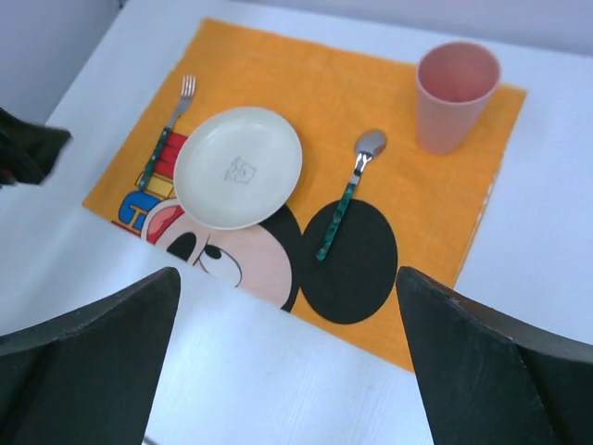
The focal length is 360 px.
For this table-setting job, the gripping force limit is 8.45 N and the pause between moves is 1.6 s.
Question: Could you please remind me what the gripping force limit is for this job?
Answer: The gripping force limit is 8.45 N.

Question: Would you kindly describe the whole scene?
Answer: An orange mat with a cartoon character printed on it lies on a white surface. A white plate, a fork, a spoon and a pink cup are set out on it. Dark gripper fingers show at the bottom edge of the photo, and another dark object is at the left.

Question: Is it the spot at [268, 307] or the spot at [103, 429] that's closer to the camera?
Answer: The spot at [103, 429].

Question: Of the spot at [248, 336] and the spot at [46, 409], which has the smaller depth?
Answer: The spot at [46, 409].

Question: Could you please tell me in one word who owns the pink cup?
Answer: Unknown

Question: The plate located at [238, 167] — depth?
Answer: 21.8 in.

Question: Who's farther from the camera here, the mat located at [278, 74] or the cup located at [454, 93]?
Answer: The mat.

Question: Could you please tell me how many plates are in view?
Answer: Just one plate

